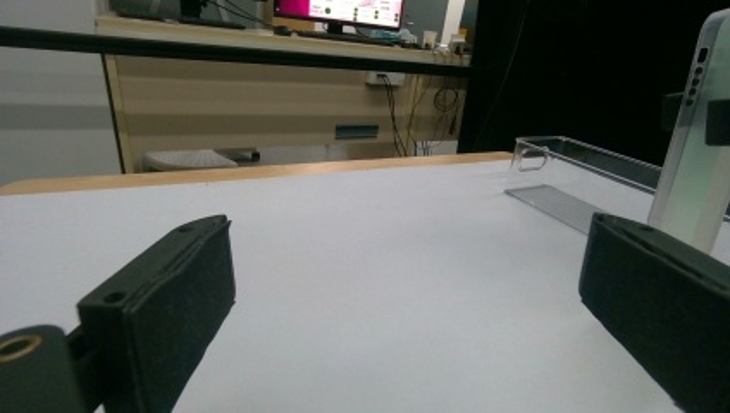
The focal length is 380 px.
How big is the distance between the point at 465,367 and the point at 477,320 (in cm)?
4.6

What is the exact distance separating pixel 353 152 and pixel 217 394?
5.194 feet

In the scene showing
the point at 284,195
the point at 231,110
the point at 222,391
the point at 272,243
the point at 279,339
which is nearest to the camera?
the point at 222,391

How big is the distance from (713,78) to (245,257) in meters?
0.344

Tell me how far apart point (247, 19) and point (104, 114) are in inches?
34.71

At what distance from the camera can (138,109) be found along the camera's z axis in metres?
1.259

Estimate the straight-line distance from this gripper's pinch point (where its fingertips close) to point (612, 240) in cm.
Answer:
5.5

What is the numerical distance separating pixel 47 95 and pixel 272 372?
1.339 metres

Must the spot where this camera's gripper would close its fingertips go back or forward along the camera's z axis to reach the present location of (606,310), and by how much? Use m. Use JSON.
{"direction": "back", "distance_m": 0.026}

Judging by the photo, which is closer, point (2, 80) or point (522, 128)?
point (2, 80)

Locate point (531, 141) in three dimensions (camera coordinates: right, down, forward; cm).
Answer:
(21.2, -8.3, 47.9)

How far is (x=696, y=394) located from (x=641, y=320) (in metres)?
0.015

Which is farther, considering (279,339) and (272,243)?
(272,243)

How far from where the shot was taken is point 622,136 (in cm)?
120.5

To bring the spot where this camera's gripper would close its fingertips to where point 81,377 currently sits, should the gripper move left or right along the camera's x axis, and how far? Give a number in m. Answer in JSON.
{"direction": "left", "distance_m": 0.051}

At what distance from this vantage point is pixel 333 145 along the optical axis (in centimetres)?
168.2

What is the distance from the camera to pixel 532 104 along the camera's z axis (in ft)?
4.791

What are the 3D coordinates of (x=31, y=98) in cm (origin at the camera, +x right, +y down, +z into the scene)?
(-98.2, -31.6, 109.1)

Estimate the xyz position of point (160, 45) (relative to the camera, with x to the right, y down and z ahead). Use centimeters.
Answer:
(-52.7, -41.4, 95.4)

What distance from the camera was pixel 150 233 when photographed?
315 mm

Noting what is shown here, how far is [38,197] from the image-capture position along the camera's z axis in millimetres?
349

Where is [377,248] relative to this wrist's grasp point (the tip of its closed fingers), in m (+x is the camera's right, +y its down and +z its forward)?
(0.001, 0.030, 0.219)

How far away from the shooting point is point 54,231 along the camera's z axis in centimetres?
30.1

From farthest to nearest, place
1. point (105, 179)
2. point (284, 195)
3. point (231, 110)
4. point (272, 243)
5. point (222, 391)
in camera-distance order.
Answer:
point (231, 110) → point (105, 179) → point (284, 195) → point (272, 243) → point (222, 391)

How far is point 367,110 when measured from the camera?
5.373ft

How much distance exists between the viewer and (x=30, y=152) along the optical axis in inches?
44.90

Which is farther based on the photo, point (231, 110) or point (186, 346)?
point (231, 110)
